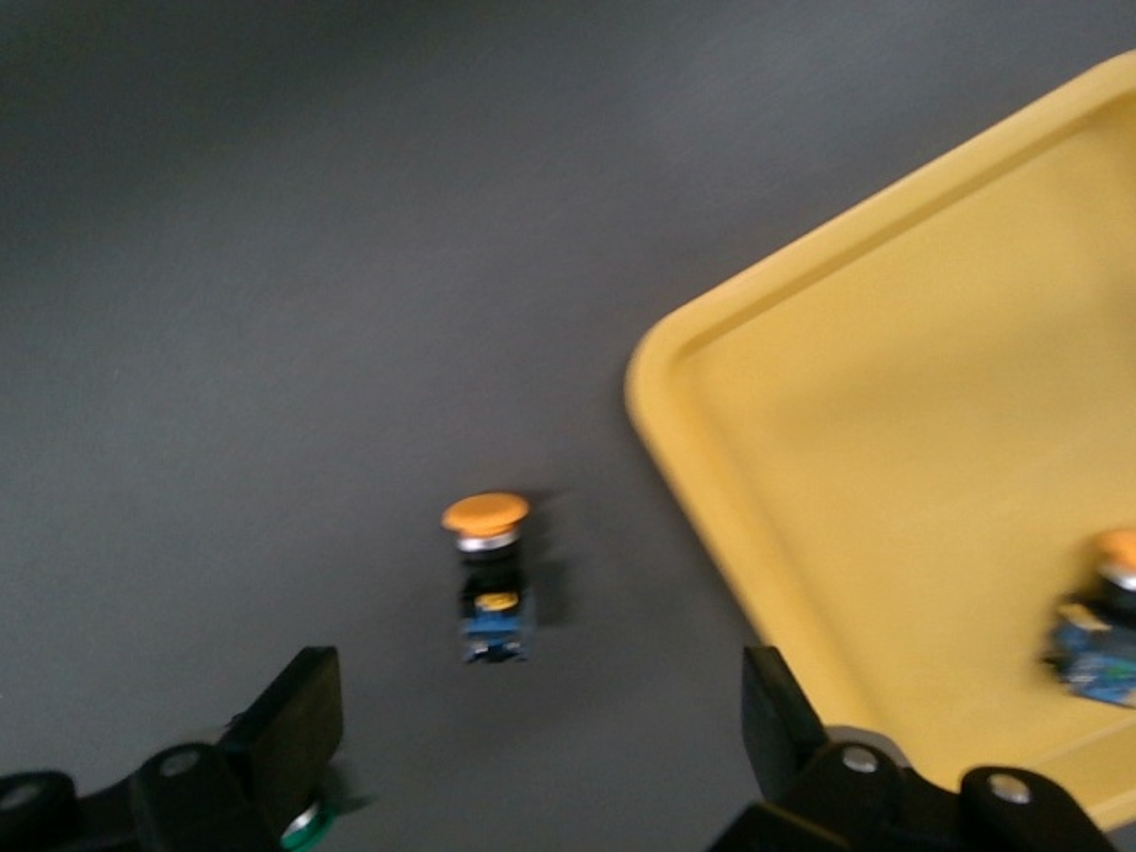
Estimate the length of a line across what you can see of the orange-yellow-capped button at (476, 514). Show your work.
Real size ~ 4.0 cm
Endpoints: (444, 514), (526, 514)
Size in the image = 526 - 444 = 82 px
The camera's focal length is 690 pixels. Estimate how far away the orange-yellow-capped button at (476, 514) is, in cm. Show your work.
Distance from the camera = focal length * real size / size in the image = 690 * 4.0 / 82 = 33.7 cm
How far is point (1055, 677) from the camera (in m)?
0.35
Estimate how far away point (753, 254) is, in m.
0.32
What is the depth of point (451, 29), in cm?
30.8
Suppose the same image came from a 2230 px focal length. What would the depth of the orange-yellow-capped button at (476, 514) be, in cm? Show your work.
Distance from the camera = focal length * real size / size in the image = 2230 * 4.0 / 82 = 108.8 cm
